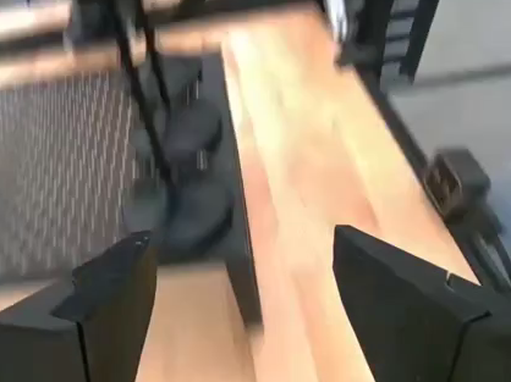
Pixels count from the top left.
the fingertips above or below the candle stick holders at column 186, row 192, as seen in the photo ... below
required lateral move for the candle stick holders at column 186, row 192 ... left
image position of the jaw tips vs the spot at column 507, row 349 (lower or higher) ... higher
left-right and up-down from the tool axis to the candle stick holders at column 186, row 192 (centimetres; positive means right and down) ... -3, 3
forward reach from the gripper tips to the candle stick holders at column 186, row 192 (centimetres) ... 11
